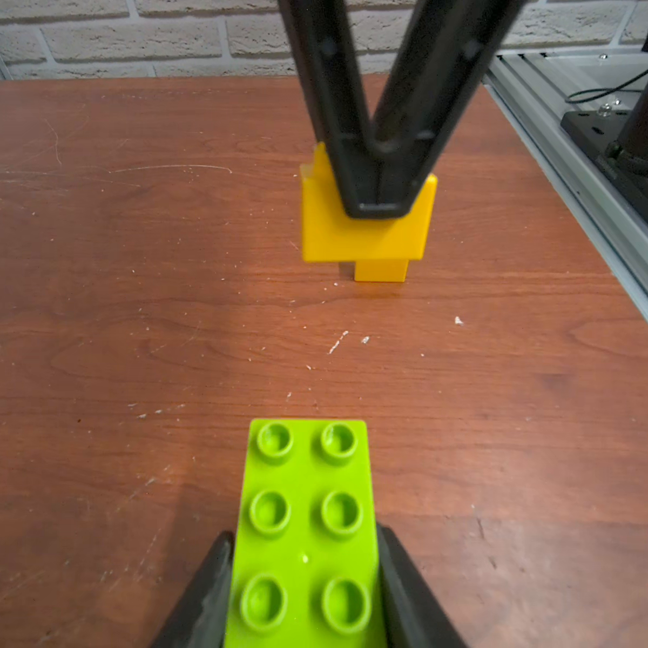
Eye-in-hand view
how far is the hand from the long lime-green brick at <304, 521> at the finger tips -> 1.1 centimeters
